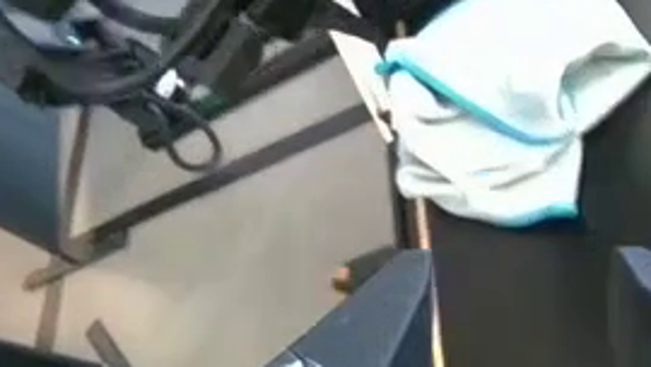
Prompt: At what distance from the camera does the spot at pixel 333,341 appear, in millimeters? Reply in plain English.
Response: By my estimate, the spot at pixel 333,341 is 78mm from the camera.

Prompt: Order the spot at pixel 481,245 and the spot at pixel 155,172 by distance to the camera: which is closest? Reply in plain English.
Response: Comparing the spot at pixel 481,245 and the spot at pixel 155,172, the smaller distance from the camera belongs to the spot at pixel 481,245.

Prompt: what is distance between the spot at pixel 155,172 and the spot at pixel 550,237
(Unit: millimeters) Reply in plain English.
Response: The direct distance between the spot at pixel 155,172 and the spot at pixel 550,237 works out to 1973mm.

